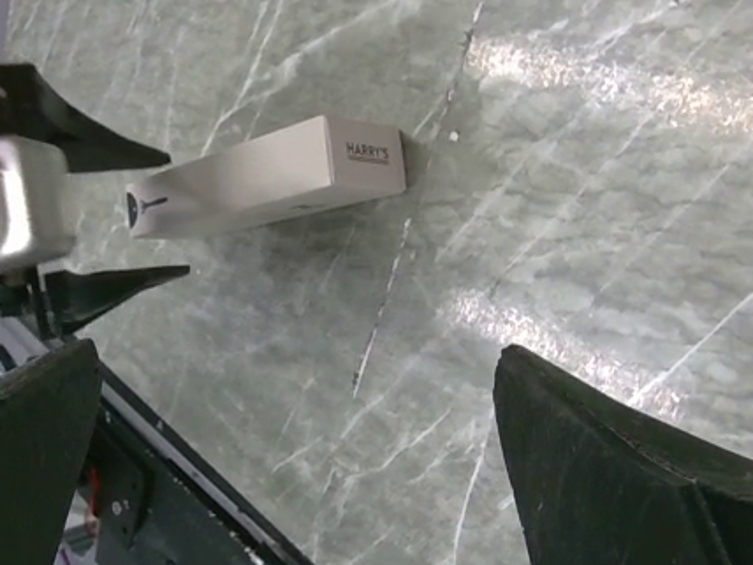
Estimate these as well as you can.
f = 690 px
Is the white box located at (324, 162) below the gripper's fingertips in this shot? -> no
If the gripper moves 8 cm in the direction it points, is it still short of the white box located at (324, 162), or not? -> yes
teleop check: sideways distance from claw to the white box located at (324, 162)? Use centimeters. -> 0.8 cm right
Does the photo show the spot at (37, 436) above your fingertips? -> no
